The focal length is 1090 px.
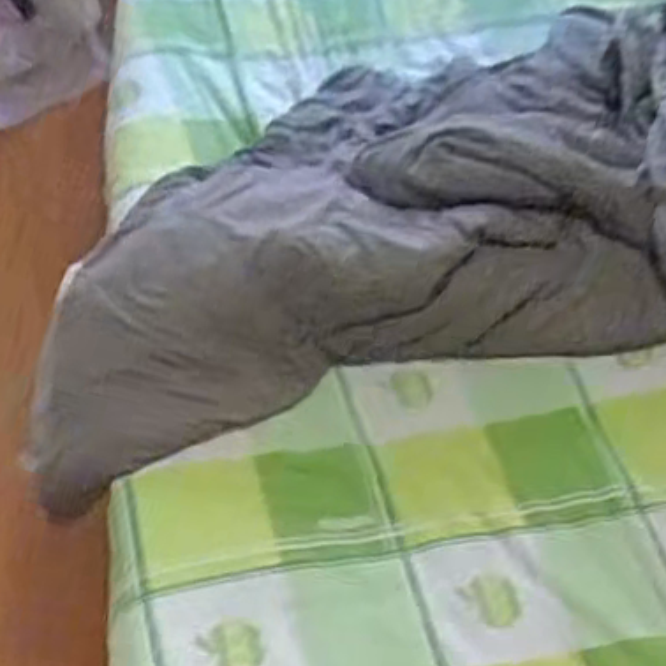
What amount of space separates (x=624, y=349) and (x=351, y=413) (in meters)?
0.368

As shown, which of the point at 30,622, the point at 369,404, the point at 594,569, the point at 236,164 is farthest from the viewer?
the point at 30,622

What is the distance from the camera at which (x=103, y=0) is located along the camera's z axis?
2708 millimetres

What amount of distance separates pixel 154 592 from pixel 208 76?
3.303 feet

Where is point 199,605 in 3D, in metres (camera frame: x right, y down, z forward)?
(-0.143, 0.292, 1.141)

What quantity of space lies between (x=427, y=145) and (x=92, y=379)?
57.9 centimetres

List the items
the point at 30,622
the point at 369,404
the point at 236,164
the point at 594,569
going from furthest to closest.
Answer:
the point at 30,622 → the point at 236,164 → the point at 369,404 → the point at 594,569

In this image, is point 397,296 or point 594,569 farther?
point 397,296

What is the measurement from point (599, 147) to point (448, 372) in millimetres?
389

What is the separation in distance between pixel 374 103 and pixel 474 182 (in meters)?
0.375

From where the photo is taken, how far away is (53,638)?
200.3 cm

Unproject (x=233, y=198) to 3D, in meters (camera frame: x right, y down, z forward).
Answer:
(-0.131, -0.171, 1.471)

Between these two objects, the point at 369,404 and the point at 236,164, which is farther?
the point at 236,164

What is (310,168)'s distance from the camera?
162.7 centimetres

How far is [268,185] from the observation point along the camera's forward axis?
5.026 feet

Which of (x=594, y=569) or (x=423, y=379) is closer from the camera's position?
(x=594, y=569)

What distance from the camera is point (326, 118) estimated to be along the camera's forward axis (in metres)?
1.799

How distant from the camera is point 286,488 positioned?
1.285 m

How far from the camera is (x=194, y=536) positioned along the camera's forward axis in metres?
1.209

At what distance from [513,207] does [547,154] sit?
0.107 m

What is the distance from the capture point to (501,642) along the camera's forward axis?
1155 mm

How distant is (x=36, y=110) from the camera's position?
9.148ft

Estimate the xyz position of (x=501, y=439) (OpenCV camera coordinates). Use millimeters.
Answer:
(211, 135, 1362)
